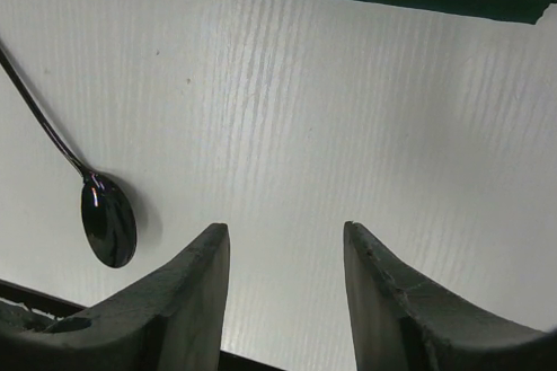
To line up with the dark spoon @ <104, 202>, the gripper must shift left.
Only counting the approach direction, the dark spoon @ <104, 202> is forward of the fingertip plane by 78 millimetres.
